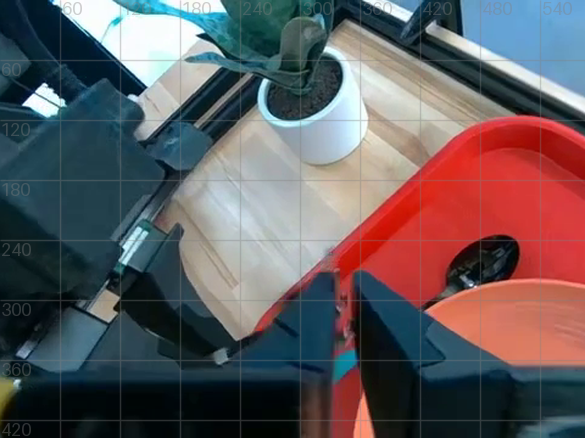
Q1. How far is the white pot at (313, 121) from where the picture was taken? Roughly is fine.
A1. about 36 centimetres

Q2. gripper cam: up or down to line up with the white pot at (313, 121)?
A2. up

